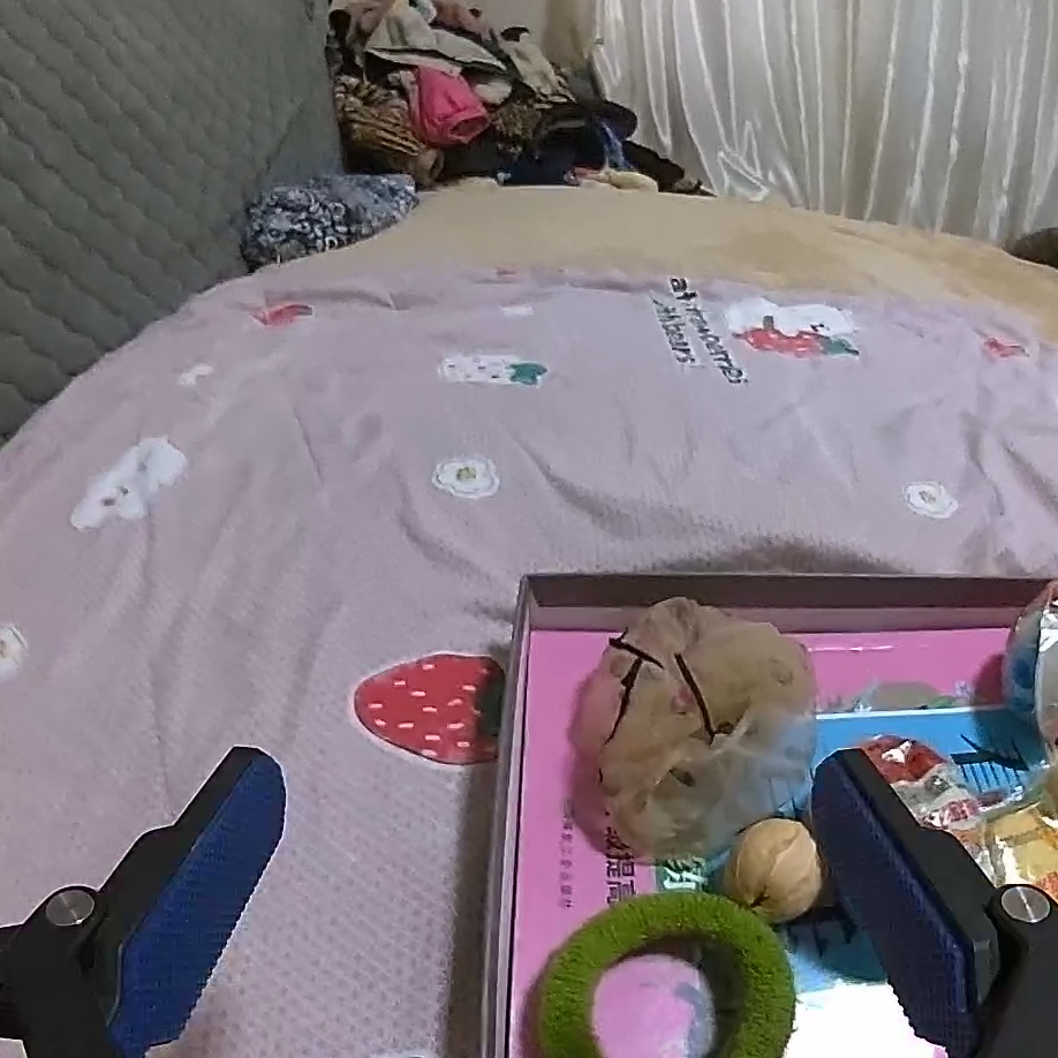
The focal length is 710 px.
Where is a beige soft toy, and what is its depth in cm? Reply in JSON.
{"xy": [696, 708], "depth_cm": 22.7}
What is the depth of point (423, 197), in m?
1.295
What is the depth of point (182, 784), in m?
0.235
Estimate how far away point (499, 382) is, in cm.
49.0
